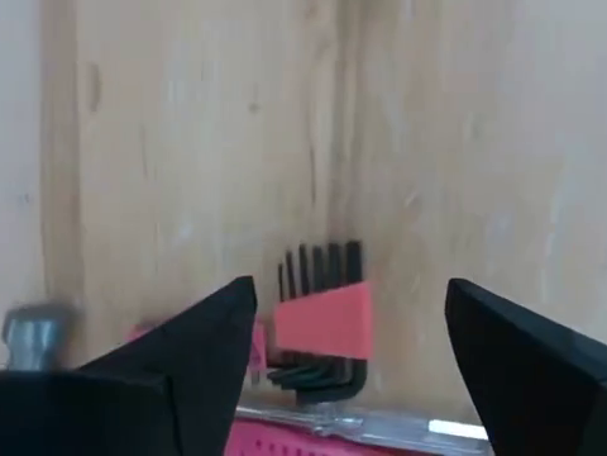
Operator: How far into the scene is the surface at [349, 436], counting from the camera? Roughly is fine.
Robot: The estimated depth of the surface at [349, 436] from the camera is 6in.
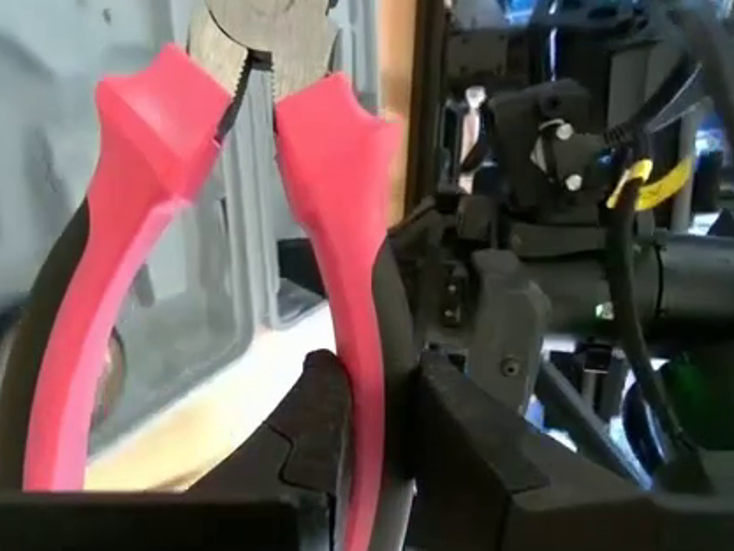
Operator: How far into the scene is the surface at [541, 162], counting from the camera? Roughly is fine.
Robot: The estimated depth of the surface at [541, 162] from the camera is 9in.
